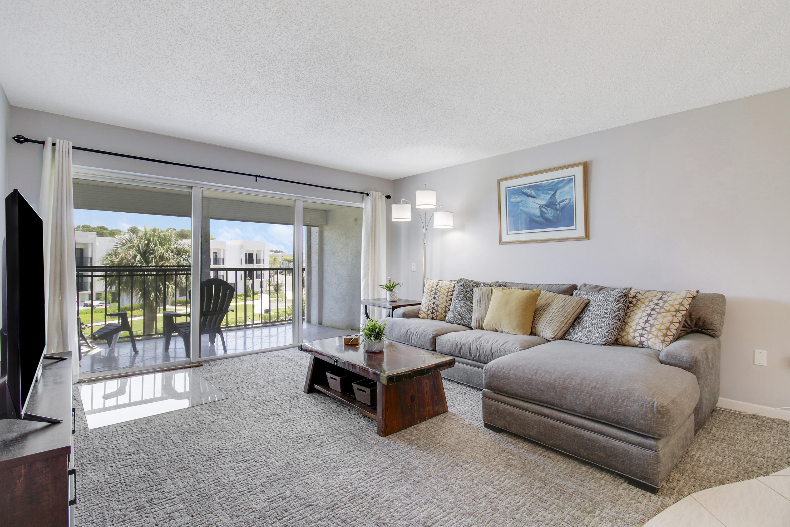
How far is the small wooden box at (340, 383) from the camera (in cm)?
286.9
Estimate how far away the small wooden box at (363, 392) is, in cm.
262.3
